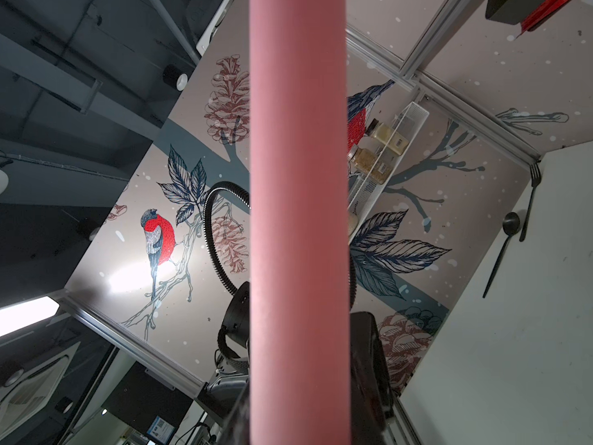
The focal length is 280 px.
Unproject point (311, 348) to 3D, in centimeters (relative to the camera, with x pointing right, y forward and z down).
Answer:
(0.4, 6.3, 2.6)

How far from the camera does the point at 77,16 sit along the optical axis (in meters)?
2.152

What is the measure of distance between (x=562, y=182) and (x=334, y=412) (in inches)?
31.61

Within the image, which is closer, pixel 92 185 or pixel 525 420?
pixel 525 420

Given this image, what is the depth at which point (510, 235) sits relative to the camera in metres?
0.666

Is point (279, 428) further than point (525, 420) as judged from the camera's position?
No

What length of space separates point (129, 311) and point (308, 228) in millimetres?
938

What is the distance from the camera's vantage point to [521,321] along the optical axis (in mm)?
523

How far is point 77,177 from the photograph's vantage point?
2.501 meters

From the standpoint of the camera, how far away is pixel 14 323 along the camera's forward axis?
616 millimetres

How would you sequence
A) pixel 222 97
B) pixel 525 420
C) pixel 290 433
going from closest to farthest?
pixel 290 433 < pixel 525 420 < pixel 222 97

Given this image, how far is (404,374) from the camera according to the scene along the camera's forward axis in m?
0.808

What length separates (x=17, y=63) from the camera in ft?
5.327

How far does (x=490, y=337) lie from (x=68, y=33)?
3.178 m

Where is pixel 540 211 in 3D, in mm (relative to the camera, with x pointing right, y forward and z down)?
(551, 624, -23)

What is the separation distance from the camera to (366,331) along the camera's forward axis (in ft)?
0.611

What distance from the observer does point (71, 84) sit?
1944 millimetres

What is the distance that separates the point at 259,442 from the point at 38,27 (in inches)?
118.45

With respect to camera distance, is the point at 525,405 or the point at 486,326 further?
the point at 486,326

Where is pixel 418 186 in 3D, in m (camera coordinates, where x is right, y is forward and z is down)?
(0.355, 0.801, -0.099)

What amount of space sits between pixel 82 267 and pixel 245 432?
0.971 metres

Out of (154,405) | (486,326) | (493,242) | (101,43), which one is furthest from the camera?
(101,43)

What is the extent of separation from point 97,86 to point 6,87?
65.8 centimetres
